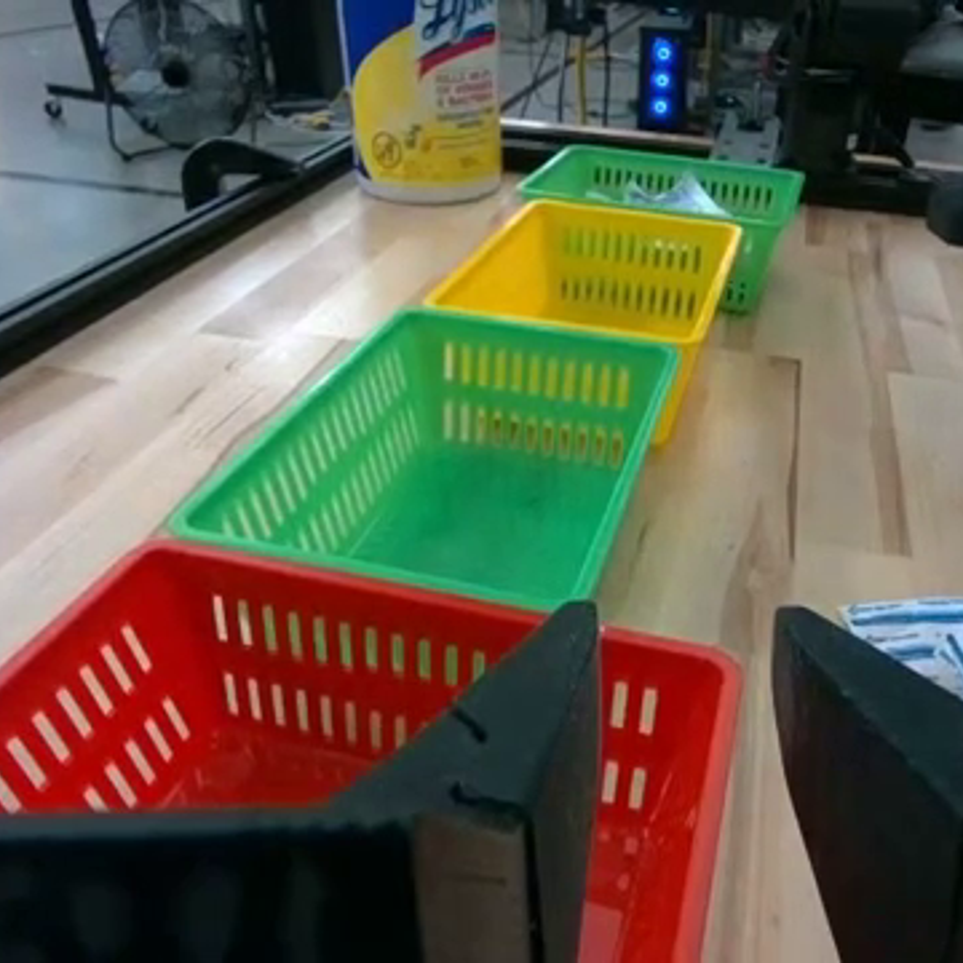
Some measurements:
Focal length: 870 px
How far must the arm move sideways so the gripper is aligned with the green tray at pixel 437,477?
8.7 cm left
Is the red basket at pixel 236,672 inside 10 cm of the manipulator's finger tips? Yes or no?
no
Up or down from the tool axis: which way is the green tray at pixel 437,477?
down
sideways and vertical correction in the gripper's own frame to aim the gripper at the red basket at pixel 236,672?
11.9 cm left, then 7.8 cm down
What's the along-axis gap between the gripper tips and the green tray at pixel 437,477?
approximately 25.3 cm
